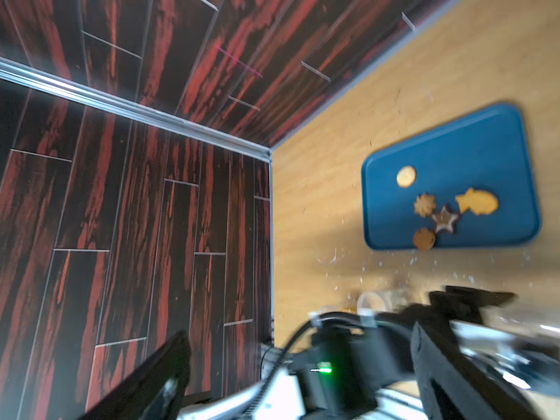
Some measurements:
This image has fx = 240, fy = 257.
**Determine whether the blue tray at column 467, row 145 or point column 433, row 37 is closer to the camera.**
the blue tray at column 467, row 145

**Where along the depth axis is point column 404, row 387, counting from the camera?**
~17.5 inches

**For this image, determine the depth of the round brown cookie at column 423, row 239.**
~17.1 inches

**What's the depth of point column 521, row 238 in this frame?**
~12.7 inches

